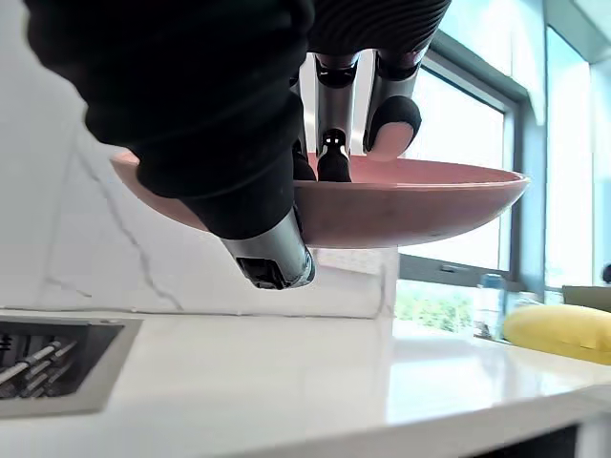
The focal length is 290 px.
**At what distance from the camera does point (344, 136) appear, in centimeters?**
12.4 cm, roughly.

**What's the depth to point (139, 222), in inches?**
20.3 in or so.

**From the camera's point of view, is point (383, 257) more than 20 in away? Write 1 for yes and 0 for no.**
1

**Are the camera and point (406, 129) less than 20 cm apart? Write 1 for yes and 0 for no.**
1

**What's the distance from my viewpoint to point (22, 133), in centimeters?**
I'd say 43.5 cm.

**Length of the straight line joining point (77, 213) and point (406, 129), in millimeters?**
The distance is about 542 mm.

